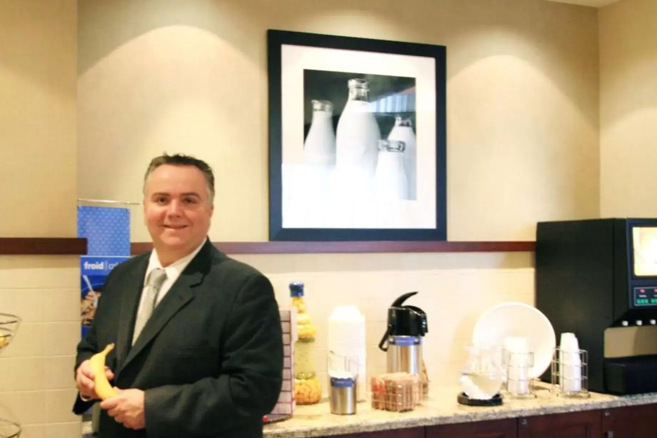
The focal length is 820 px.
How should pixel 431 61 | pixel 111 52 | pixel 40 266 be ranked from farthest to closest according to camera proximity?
pixel 431 61
pixel 111 52
pixel 40 266

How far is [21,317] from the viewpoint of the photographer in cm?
246

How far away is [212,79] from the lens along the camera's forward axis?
3483 mm

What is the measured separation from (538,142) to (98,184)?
217 centimetres

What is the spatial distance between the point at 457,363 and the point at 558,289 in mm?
581

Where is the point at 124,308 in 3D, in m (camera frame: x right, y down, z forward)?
(-0.55, 0.24, 2.19)

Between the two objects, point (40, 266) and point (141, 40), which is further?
point (141, 40)

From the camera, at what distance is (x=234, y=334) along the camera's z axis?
2045 millimetres

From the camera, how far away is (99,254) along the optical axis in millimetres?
2835

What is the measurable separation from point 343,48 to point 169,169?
5.81ft

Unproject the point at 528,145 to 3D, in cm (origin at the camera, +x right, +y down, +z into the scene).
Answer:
(98, -36, 414)

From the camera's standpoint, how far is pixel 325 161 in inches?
144

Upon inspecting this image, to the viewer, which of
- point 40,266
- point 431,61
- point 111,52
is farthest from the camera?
point 431,61

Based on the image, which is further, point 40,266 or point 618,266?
point 618,266

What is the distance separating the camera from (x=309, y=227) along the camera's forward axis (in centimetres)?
361

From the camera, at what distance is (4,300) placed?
2474 millimetres

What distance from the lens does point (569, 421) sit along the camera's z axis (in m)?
3.44

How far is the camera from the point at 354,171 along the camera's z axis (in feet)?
12.2

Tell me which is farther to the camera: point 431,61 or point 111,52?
point 431,61

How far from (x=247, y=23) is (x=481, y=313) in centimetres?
172

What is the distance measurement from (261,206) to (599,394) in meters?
1.67

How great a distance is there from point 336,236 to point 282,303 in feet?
1.25

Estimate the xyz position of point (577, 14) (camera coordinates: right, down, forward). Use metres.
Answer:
(1.26, -1.03, 4.31)
